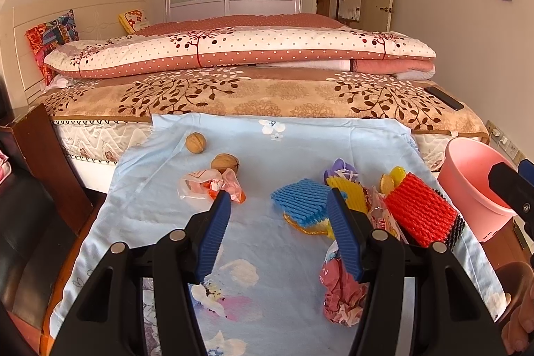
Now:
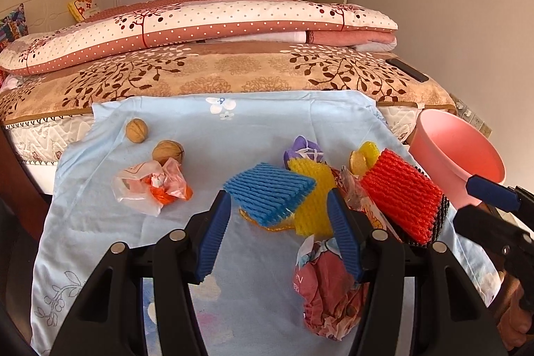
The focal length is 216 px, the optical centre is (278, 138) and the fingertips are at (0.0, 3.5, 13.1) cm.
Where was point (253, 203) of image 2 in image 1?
[296, 209]
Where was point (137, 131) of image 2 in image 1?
[197, 143]
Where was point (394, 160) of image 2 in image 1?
[415, 182]
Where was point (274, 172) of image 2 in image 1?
[315, 186]
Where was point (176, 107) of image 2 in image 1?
[231, 126]
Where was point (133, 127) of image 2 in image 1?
[194, 140]
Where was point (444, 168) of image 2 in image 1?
[467, 195]
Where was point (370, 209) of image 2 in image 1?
[388, 220]
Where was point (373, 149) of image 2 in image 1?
[401, 173]
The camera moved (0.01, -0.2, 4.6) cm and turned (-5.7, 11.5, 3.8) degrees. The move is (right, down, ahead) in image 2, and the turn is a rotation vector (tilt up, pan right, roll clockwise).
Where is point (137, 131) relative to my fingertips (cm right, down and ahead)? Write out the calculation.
Match in image 1: (197, 143)
Lens distortion: too large to triangulate
Estimated depth ≈ 24.2 cm
Right of the camera ≈ -18.7 cm
Down from the camera ≈ -0.9 cm
From the fingertips = (right, down, depth) - fingertips = (-18.7, -0.9, 24.2) - (0.0, 3.5, 13.1) = (-18.7, -4.4, 11.1) cm
Is that point where the fingertips would close? no
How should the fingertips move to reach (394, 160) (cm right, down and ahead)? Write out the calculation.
Match in image 1: (415, 182)
Lens distortion: too large to triangulate
Estimated depth ≈ 18.9 cm
Right of the camera ≈ 11.4 cm
Down from the camera ≈ 2.1 cm
From the fingertips = (right, down, depth) - fingertips = (11.4, 2.1, 18.9) - (0.0, 3.5, 13.1) = (11.4, -1.4, 5.8) cm
Is that point where the fingertips would close? no
